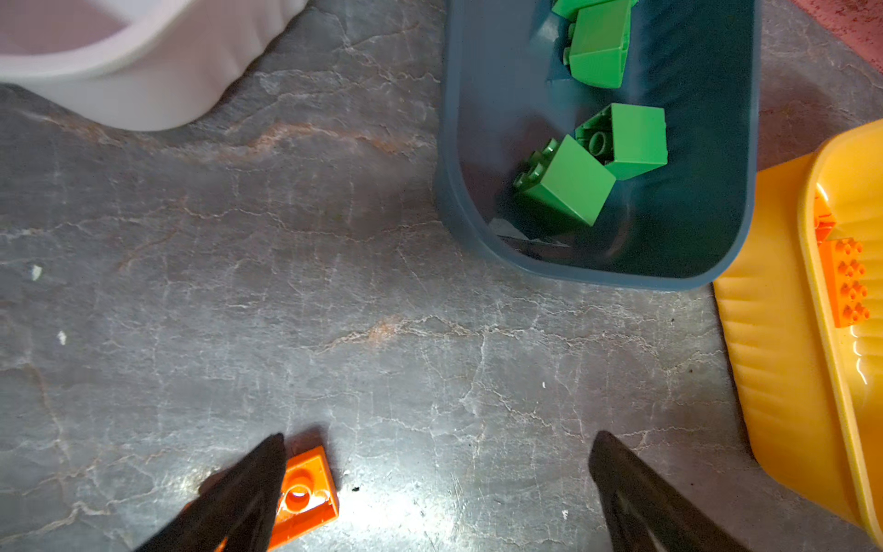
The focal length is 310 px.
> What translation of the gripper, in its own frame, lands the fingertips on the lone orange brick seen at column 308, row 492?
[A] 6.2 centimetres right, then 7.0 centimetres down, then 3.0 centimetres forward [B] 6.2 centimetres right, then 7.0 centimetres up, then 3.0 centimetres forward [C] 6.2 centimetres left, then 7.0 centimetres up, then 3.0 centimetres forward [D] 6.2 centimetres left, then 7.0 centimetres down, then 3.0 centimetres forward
D
